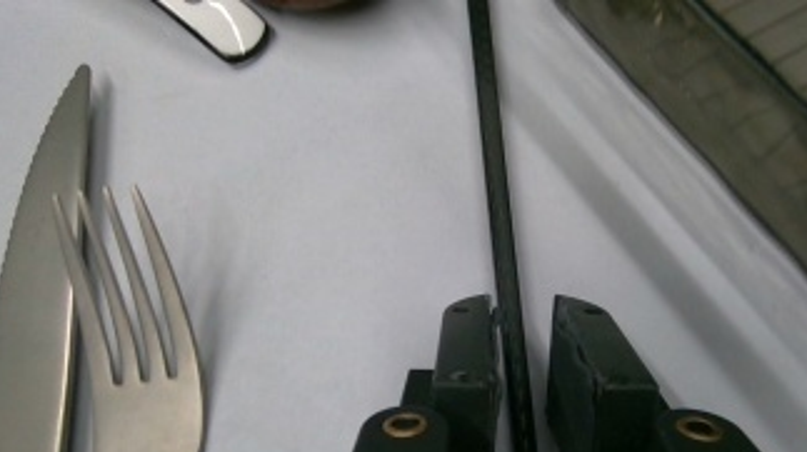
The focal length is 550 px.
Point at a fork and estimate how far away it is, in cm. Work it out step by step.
Location: (148, 418)
Endpoints: (93, 386), (197, 370)
Size in the image = √((197 - 93)² + (386 - 370)²) = 105 px
Actual size ≈ 2.3 cm
Distance = focal length × actual size / size in the image = 550 × 2.3 / 105 = 12.0 cm
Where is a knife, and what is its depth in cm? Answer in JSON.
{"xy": [23, 385], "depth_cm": 11.5}
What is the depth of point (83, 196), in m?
0.133
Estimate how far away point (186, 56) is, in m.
0.153
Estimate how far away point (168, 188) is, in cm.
13.6
